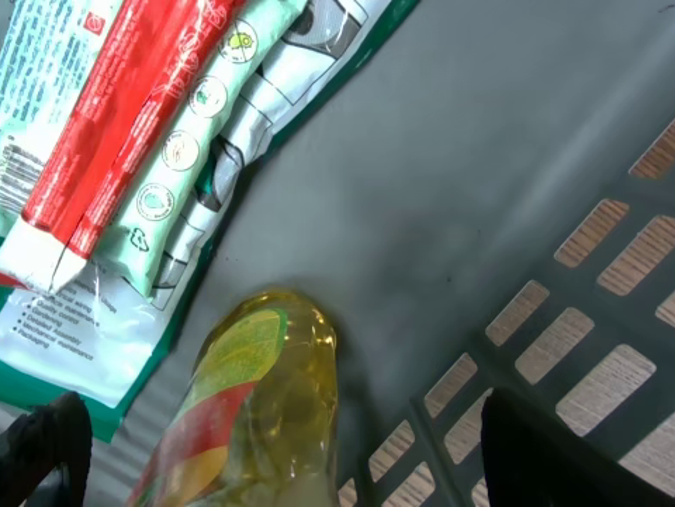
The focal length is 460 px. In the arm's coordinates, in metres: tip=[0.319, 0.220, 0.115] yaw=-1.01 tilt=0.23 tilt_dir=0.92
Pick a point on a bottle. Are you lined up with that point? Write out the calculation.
Bottle: pixel (245, 449)
Spot straight below the gripper: (312, 298)
Gap right in the image ≈ -0.009 m
Gap up in the image ≈ -0.007 m
Image right, in the arm's axes = (cos(yaw), sin(yaw)) = (cos(-1.01), sin(-1.01)) = (0.532, -0.847)
Image up, in the arm's axes = (-sin(yaw), cos(yaw)) = (0.847, 0.532)
Move = gap right × image right + gap up × image up = -0.009 × (0.532, -0.847) + (-0.007) × (0.847, 0.532) = (-0.011, 0.004) m
New position = tip + move = (0.319, 0.220) + (-0.011, 0.004) = (0.308, 0.224) m
Distance to move = √((-0.011)² + 0.004²) = 0.012 m
Lined up (within 0.02 m)? 0.012 < 0.02, so yes
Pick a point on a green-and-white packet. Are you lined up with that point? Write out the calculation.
Green-and-white packet: pixel (130, 251)
Spot straight below the gripper: (312, 298)
Gap right in the image ≈ -0.063 m
Gap up in the image ≈ 0.018 m
Image right, in the arm's axes = (cos(yaw), sin(yaw)) = (cos(-1.01), sin(-1.01)) = (0.532, -0.847)
Image up, in the arm's axes = (-sin(yaw), cos(yaw)) = (0.847, 0.532)
Move = gap right × image right + gap up × image up = -0.063 × (0.532, -0.847) + 0.018 × (0.847, 0.532) = (-0.018, 0.063) m
New position = tip + move = (0.319, 0.220) + (-0.018, 0.063) = (0.301, 0.283) m
Distance to move = √((-0.018)² + 0.063²) = 0.066 m
Lined up (within 0.02 m)? 0.066 ≥ 0.02, so no
